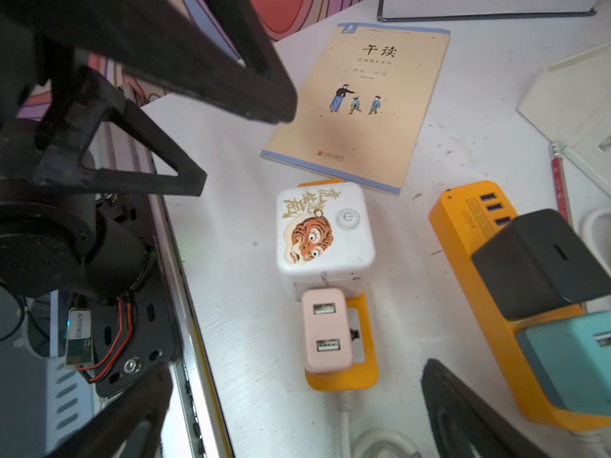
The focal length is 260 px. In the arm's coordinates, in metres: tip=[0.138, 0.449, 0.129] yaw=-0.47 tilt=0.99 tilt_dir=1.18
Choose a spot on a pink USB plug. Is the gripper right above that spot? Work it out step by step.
Pink USB plug: pixel (327, 331)
Going straight down, the gripper lands at: (315, 380)
Error right in the image ≈ 0.010 m
Error up in the image ≈ 0.022 m
Image right, in the arm's axes = (cos(yaw), sin(yaw)) = (cos(-0.47), sin(-0.47)) = (0.892, -0.453)
Image up, in the arm's axes = (-sin(yaw), cos(yaw)) = (0.453, 0.892)
Move = error right × image right + error up × image up = 0.010 × (0.892, -0.453) + 0.022 × (0.453, 0.892) = (0.019, 0.015) m
Goal = tip + move = (0.138, 0.449) + (0.019, 0.015) = (0.157, 0.464) m
Length of the move = √(0.019² + 0.015²) = 0.024 m
Lined up (within 0.02 m)? 0.024 ≥ 0.02, so no
